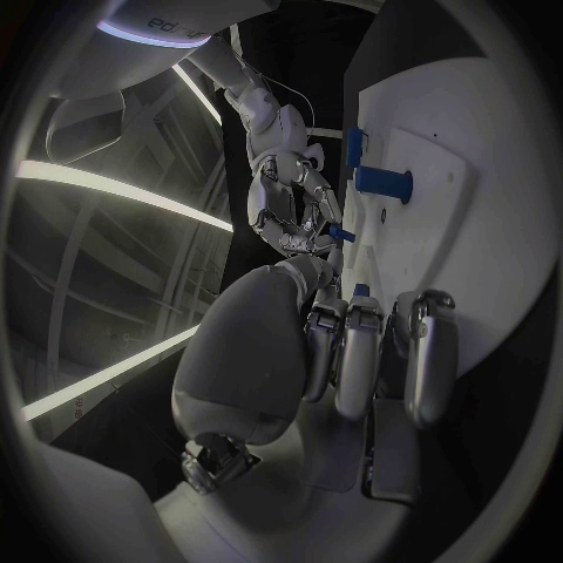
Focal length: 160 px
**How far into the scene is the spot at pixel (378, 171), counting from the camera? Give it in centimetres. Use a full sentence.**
The estimated depth of the spot at pixel (378, 171) from the camera is 9.2 centimeters.

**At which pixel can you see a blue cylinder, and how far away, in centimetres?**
(384, 183), 9.2 centimeters

